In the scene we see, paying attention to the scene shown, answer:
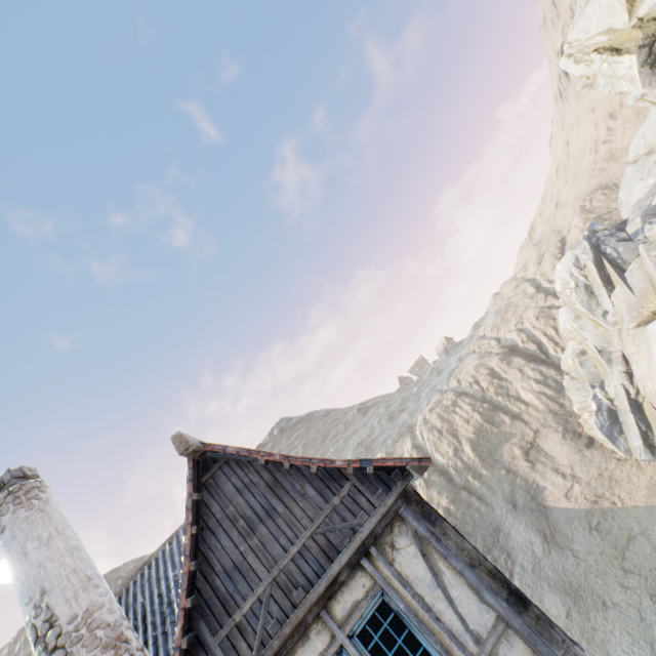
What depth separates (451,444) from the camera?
3716 cm

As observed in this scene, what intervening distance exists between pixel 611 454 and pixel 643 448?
7.36 feet

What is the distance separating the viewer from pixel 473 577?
471 cm

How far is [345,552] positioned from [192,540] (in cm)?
229

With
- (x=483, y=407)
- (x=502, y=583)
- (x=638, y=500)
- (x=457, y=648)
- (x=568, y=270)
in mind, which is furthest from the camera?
(x=483, y=407)

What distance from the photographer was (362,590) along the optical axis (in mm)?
4770

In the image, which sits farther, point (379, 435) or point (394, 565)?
point (379, 435)

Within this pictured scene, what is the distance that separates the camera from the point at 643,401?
2139 centimetres

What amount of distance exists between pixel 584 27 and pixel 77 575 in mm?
35107

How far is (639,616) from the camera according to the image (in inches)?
597

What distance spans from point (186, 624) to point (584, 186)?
194 ft

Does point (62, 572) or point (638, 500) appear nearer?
point (62, 572)

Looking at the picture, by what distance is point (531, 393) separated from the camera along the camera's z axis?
31.9 m

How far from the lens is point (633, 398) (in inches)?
864

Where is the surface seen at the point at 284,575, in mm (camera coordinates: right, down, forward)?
(-637, 3617, 4793)

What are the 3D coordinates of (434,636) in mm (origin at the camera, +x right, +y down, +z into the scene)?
(1439, 4178, 4449)

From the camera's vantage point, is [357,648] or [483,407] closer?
[357,648]

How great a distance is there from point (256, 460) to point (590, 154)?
61.0 metres

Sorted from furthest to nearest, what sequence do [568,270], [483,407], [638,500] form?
[483,407] → [568,270] → [638,500]

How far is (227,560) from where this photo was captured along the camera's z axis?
4.94 metres

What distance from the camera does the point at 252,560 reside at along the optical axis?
4.91 metres

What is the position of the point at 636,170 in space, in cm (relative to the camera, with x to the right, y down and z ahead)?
(2687, -1372, 2861)

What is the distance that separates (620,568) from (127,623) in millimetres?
23612
